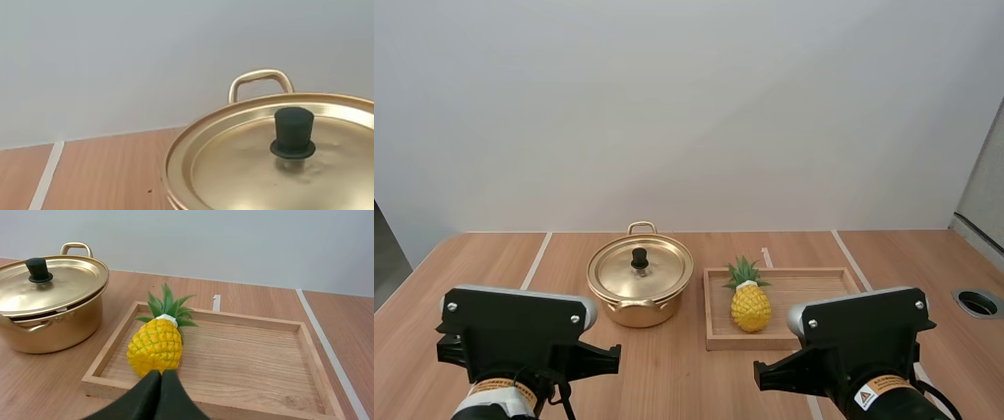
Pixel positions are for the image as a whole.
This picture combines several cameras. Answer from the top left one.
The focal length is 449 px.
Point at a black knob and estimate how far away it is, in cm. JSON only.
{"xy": [294, 132], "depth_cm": 26.7}
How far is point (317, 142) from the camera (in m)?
0.295
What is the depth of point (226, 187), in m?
0.271
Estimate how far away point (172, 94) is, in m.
0.474
